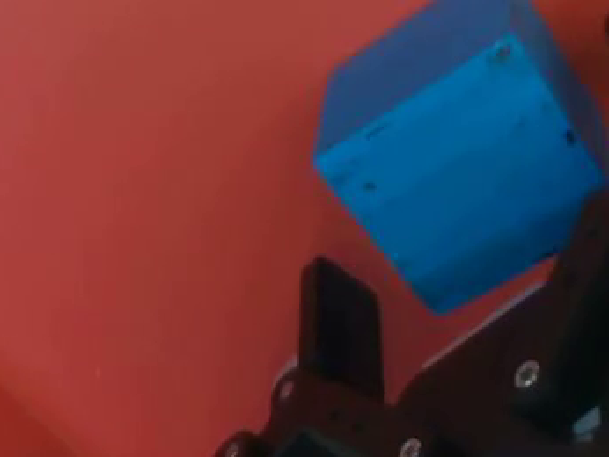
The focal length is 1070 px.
The camera is separated from the surface at (x=565, y=32) by 25.2 cm.
From where the picture was taken, the surface at (x=129, y=452) is about 33.8 cm away.
Straight-line distance, the surface at (x=565, y=32) to the surface at (x=419, y=20): 3.5 cm.
By my estimate, the surface at (x=525, y=104) is 20.7 cm from the camera.
The surface at (x=375, y=50) lies at roughly 25.0 cm from the camera.
The surface at (x=525, y=104) and the surface at (x=606, y=253) are 5.7 cm apart.
Of the surface at (x=606, y=253) and the surface at (x=419, y=20), the more remote from the camera is the surface at (x=419, y=20).
The camera is separated from the surface at (x=335, y=123) by 22.8 cm.
